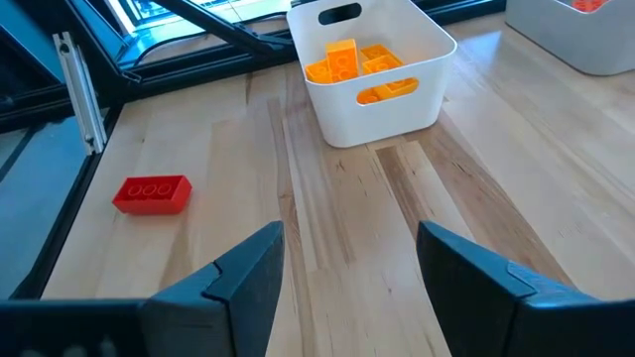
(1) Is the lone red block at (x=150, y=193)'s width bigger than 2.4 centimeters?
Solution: yes
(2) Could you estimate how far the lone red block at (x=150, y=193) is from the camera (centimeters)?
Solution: Depth: 30.1 centimeters.
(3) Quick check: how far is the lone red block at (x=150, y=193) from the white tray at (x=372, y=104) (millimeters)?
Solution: Straight line: 223 millimeters.
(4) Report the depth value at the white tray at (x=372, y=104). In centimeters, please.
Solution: 29.2 centimeters.
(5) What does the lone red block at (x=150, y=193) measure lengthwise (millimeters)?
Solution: I'd say 71 millimeters.
